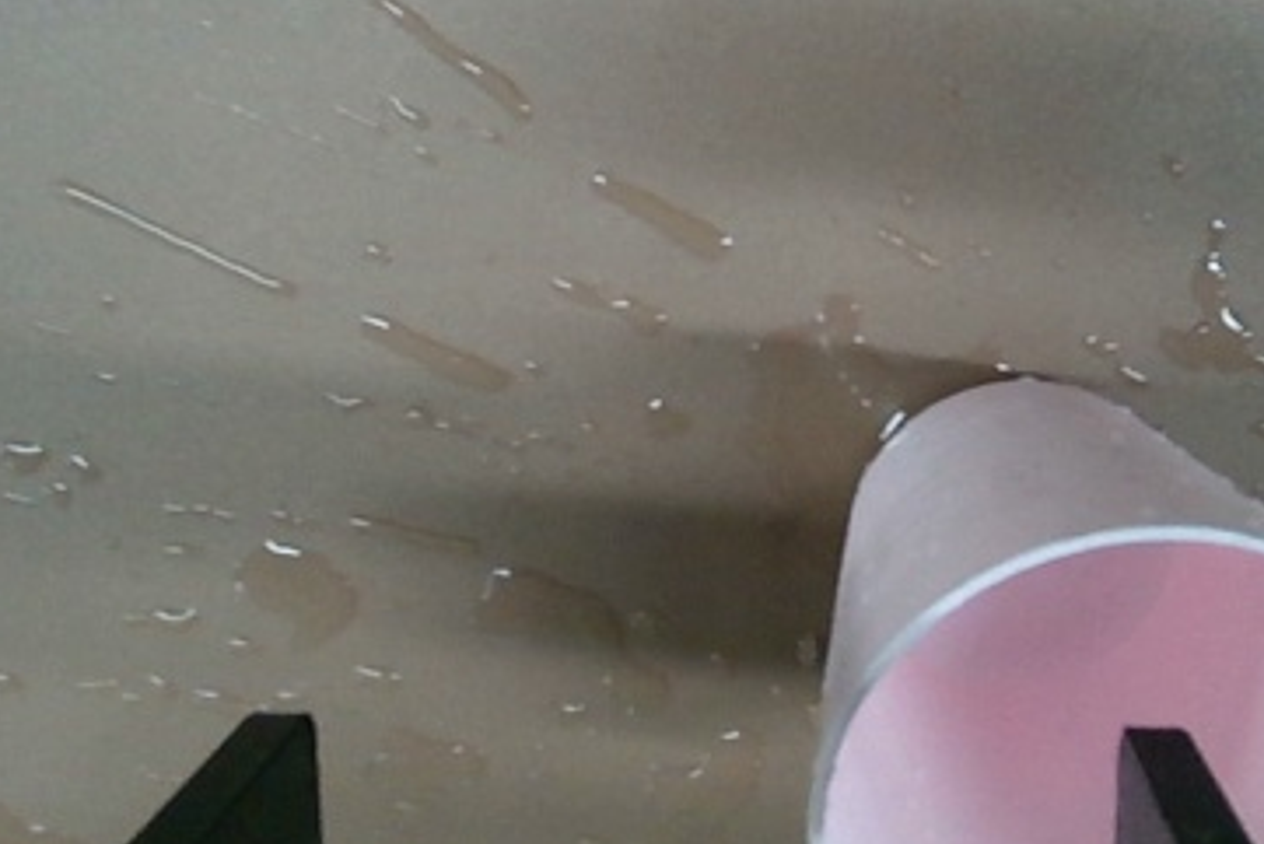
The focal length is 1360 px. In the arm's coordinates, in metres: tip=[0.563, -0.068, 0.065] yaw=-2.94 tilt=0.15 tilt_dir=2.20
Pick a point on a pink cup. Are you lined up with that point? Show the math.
Pink cup: at (961, 789)
Spot straight below the gripper: (718, 549)
Error right in the image ≈ 0.036 m
Error up in the image ≈ -0.025 m
Image right, in the arm's axes = (cos(yaw), sin(yaw)) = (cos(-2.94), sin(-2.94)) = (-0.980, -0.200)
Image up, in the arm's axes = (-sin(yaw), cos(yaw)) = (0.200, -0.980)
Move = error right · image right + error up · image up = 0.036 · (-0.980, -0.200) + (-0.025) · (0.200, -0.980) = (-0.040, 0.017) m
Target = tip + move = (0.563, -0.068) + (-0.040, 0.017) = (0.523, -0.051) m
Distance to move = √((-0.040)² + 0.017²) = 0.043 m
Lined up (within 0.02 m)? 0.043 ≥ 0.02, so no
